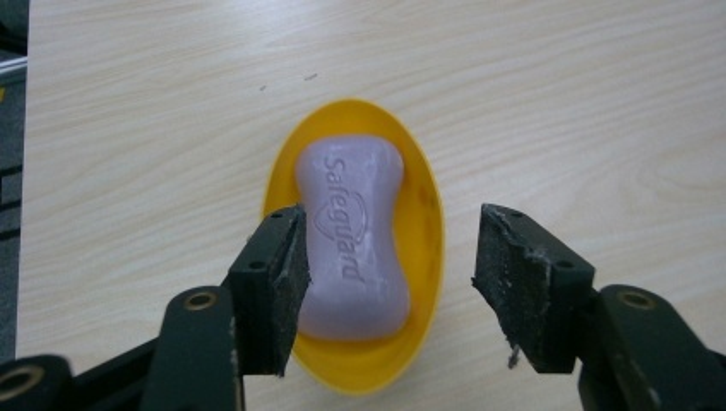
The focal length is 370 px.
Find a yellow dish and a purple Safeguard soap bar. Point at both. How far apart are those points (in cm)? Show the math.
Yellow dish: at (357, 367), depth ~ 14.4 cm
Purple Safeguard soap bar: at (348, 166), depth ~ 15.9 cm
Gap across the image ~ 7.9 cm
Depth gap = 15.9 - 14.4 = 1.5 cm
Distance = sqrt(gap across the image**2 + depth gap**2) = sqrt(7.9**2 + 1.5**2) = 8.0 cm
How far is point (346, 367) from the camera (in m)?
0.14
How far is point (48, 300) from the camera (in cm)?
19.3
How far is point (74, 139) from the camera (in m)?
0.23
